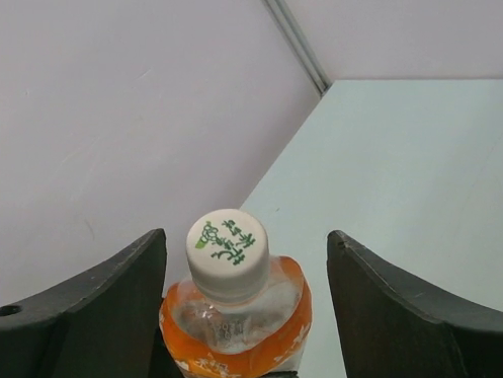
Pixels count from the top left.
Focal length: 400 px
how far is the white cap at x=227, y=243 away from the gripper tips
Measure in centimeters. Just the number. 0.8
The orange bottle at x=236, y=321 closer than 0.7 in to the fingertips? Nope
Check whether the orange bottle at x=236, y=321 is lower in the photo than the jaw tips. Yep
